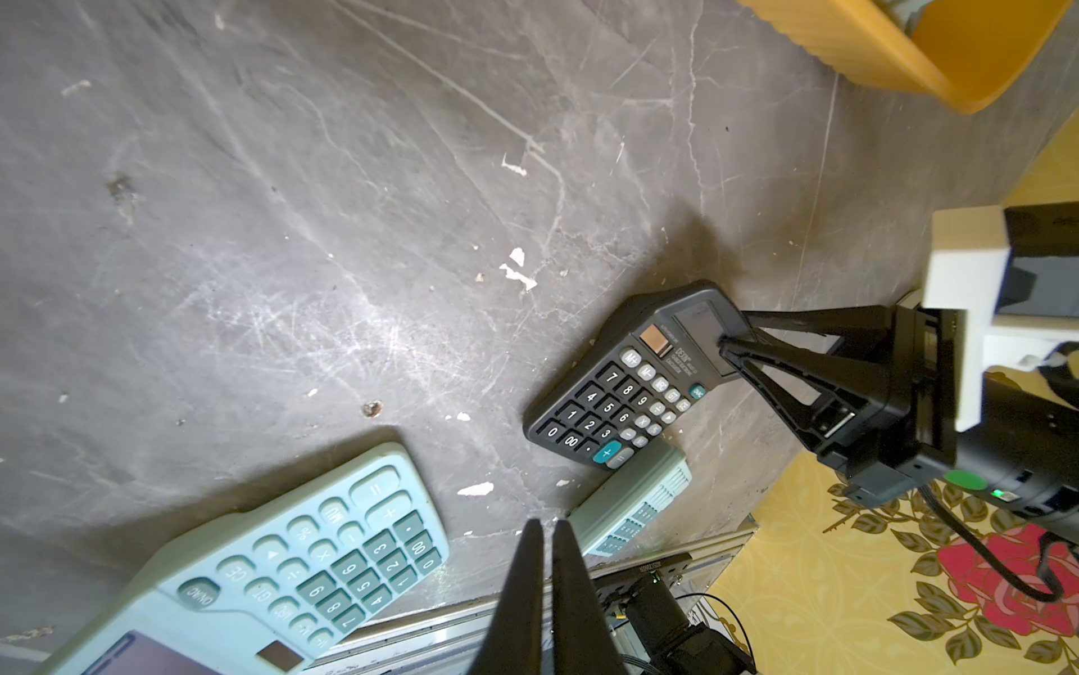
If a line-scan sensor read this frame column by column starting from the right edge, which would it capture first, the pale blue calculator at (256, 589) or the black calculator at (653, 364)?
The black calculator
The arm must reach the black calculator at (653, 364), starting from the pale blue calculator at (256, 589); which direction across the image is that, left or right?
Right
